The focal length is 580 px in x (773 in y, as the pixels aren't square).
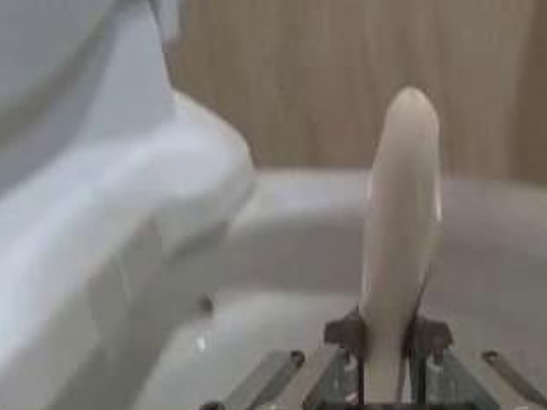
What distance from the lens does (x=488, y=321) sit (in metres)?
0.395

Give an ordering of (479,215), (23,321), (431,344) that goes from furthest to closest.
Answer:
(479,215) → (23,321) → (431,344)

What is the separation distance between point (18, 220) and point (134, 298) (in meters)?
0.081

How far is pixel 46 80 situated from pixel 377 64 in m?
0.498

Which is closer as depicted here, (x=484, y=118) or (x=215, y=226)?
(x=215, y=226)

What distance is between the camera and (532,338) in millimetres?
363

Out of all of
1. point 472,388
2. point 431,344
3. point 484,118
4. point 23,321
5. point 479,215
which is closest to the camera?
point 472,388

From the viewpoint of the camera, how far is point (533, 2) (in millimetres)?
685

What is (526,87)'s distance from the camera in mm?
724

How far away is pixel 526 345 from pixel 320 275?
174mm

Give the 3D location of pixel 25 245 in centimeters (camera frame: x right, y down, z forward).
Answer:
(-14.7, 1.7, 37.6)

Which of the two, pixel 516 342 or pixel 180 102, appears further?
pixel 180 102

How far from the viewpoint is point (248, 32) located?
846 mm

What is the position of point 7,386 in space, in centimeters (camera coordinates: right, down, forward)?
(-13.3, 6.9, 32.3)

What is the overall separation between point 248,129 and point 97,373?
1.776ft

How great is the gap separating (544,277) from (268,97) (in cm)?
56.9

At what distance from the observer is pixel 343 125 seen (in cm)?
83.6

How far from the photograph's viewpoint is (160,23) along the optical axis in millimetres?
507

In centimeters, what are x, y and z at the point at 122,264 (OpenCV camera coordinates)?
(-9.8, 2.9, 40.5)

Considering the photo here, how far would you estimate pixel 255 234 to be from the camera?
1.596 feet

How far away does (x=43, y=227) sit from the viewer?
390 mm

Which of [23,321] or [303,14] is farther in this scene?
[303,14]

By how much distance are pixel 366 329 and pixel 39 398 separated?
21.8 centimetres
